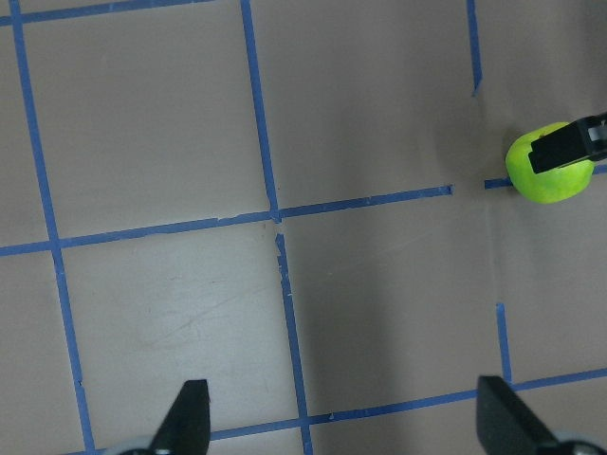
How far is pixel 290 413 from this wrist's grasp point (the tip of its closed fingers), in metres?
0.371

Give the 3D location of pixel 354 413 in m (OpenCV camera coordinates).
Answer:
(0.055, 0.211, 0.502)

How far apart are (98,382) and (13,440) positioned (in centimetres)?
11.4

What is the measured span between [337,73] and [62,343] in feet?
1.373

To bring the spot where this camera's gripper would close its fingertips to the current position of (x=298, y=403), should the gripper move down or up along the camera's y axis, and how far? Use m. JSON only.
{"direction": "down", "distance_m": 0.139}

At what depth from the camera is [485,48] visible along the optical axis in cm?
48.2

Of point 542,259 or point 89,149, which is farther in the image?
point 542,259

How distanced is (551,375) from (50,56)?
0.657 m

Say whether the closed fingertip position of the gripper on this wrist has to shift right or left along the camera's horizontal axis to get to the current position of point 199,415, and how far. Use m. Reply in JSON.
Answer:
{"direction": "left", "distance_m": 0.045}

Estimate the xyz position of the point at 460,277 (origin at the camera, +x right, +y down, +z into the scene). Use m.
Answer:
(0.175, 0.054, 0.498)

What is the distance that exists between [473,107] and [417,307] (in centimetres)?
23.1

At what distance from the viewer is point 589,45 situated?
0.488 meters

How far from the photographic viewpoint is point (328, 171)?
0.481 meters

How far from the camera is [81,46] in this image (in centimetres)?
45.8

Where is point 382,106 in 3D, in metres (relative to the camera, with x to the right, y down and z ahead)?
(0.084, -0.134, 0.480)

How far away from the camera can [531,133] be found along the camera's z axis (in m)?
0.458

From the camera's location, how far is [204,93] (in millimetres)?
468

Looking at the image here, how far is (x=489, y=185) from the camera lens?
492mm

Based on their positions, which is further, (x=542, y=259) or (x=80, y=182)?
(x=542, y=259)

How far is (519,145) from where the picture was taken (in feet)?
1.494

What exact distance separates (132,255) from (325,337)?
9.08 inches

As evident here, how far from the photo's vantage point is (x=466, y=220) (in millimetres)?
494

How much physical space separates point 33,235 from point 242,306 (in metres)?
0.234

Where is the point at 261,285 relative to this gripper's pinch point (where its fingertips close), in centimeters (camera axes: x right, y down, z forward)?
(-6.2, 0.5, 32.5)
